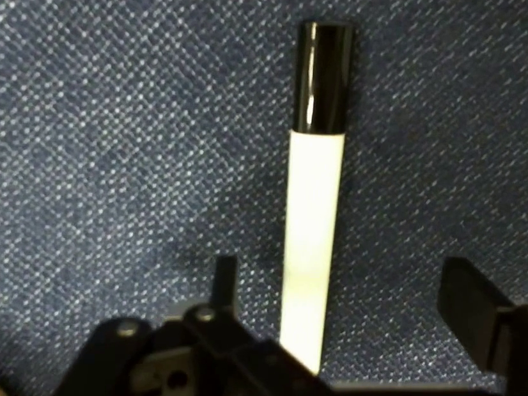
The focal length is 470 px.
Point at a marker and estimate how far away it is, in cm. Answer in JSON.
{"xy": [326, 38], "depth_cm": 13.8}
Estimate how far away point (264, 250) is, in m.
0.18
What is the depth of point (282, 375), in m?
0.09
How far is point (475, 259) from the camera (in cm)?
18.5
